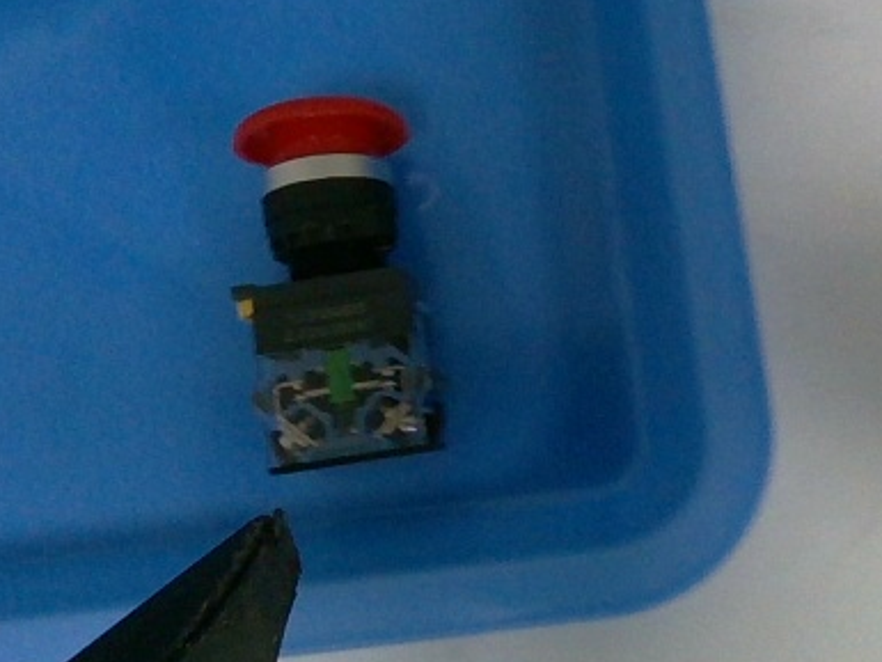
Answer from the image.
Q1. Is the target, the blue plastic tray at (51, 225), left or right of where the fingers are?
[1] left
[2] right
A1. 1

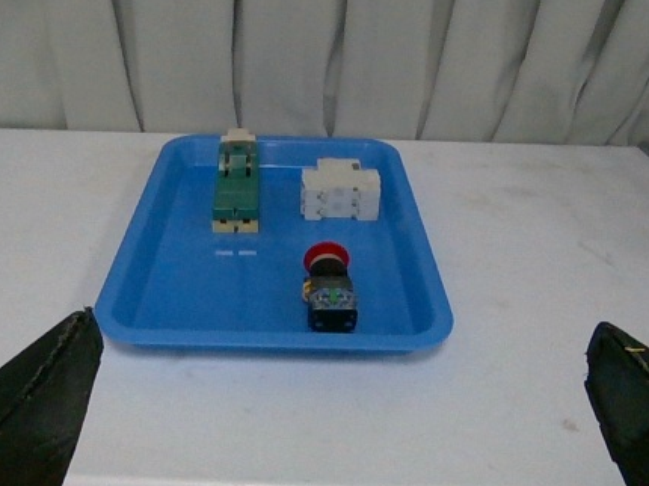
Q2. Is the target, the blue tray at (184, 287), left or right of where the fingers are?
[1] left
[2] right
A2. 1

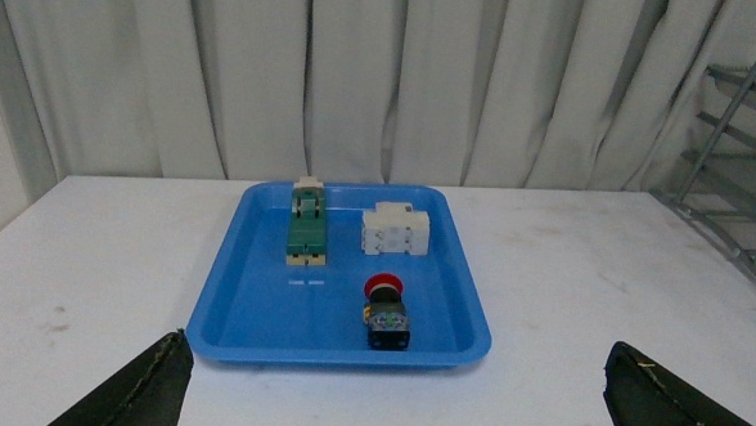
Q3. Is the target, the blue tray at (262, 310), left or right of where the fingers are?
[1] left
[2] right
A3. 1

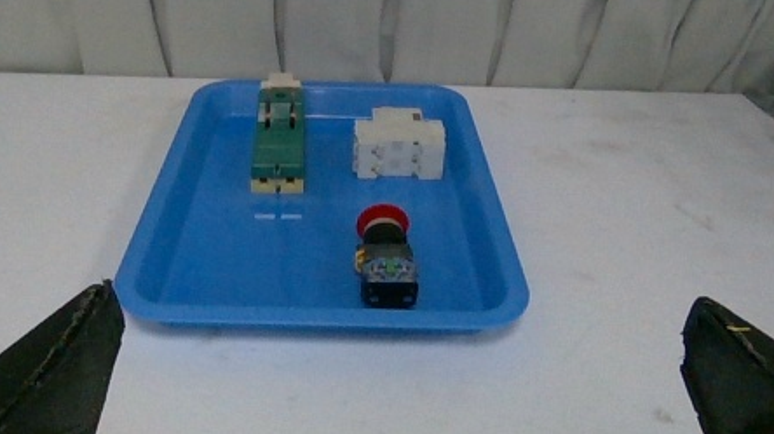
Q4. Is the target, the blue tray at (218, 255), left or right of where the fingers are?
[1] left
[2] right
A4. 1

